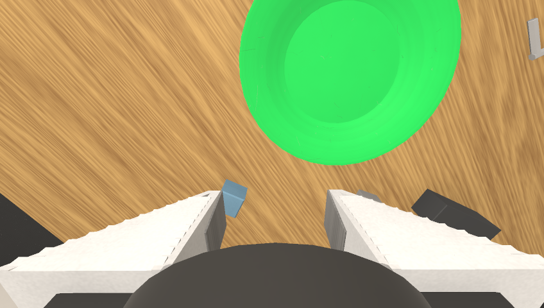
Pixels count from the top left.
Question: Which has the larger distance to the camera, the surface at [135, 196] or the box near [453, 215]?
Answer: That would be the surface at [135, 196].

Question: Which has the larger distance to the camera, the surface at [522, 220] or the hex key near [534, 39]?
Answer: That would be the surface at [522, 220].

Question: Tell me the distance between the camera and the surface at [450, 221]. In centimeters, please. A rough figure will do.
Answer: Somewhere near 25 cm.

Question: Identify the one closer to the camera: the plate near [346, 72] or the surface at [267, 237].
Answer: Looks like the plate near [346, 72].

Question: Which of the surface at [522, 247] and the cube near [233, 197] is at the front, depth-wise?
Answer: The cube near [233, 197] is closest.

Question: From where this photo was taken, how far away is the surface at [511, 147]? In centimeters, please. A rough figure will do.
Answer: It's about 26 cm away.

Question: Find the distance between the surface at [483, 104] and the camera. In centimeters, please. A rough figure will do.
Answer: Approximately 24 cm.

